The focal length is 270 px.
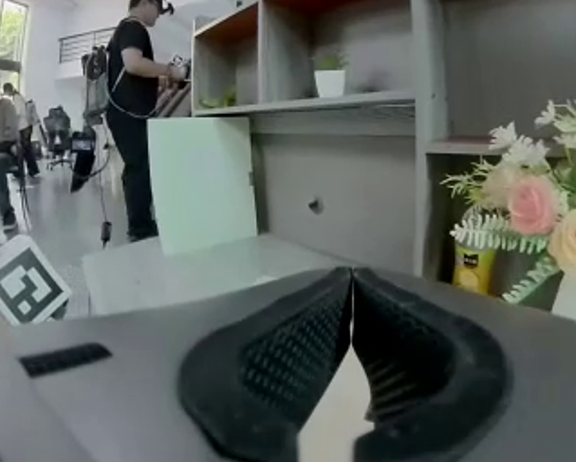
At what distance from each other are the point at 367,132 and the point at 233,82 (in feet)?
1.572

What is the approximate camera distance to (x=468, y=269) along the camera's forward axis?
33.6 cm

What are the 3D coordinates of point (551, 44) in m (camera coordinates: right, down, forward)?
(0.341, -0.221, 0.188)

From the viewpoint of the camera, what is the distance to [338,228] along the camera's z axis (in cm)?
59.8

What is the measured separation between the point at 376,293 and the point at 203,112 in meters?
0.680

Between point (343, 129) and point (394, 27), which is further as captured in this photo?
point (343, 129)

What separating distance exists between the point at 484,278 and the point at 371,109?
33.4cm

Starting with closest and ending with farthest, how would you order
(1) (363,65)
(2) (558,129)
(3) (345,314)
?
(3) (345,314) < (2) (558,129) < (1) (363,65)

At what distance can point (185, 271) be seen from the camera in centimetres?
61.5

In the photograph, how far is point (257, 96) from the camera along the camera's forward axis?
0.675m

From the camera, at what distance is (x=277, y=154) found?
2.199 feet

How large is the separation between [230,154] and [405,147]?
17.00 inches

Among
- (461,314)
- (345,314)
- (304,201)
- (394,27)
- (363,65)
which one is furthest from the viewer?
(304,201)

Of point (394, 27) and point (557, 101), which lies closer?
point (557, 101)

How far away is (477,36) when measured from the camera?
25.7cm

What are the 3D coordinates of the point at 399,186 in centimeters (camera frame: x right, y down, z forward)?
(19.6, -7.2, 45.2)

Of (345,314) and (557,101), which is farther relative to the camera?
(557,101)

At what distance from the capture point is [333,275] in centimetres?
10.8

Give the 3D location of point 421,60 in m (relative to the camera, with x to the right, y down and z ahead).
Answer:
(0.148, -0.189, 0.239)

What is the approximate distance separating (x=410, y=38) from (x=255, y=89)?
452 millimetres

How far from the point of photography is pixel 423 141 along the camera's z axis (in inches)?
10.80

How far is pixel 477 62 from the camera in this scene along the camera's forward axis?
0.274 metres

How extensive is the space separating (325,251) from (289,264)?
0.091m
